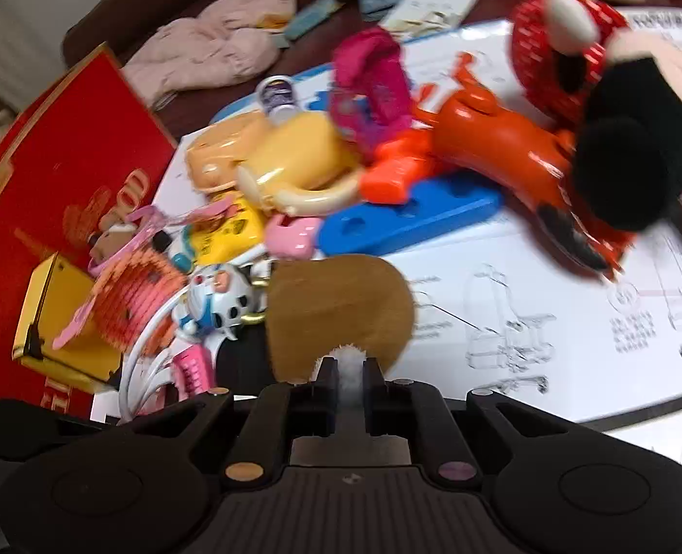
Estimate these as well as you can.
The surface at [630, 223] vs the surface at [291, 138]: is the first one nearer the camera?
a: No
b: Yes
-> b: Yes
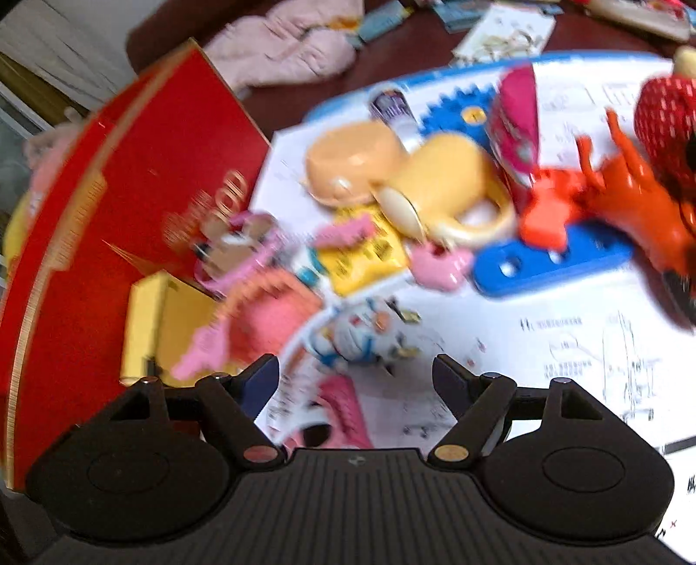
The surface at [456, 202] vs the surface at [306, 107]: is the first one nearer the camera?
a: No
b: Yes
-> b: Yes
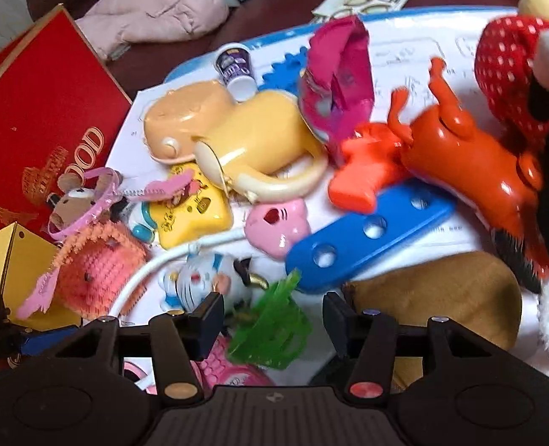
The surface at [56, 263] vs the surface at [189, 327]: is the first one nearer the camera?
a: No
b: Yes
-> a: No
